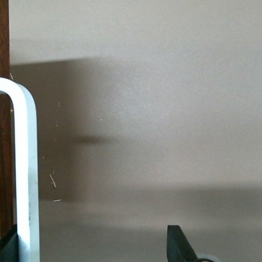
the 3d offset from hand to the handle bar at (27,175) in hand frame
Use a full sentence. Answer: For the jaws to reach the handle bar at (27,175), they need to travel 0.035 m to the left, 0.047 m up and 0.034 m back.
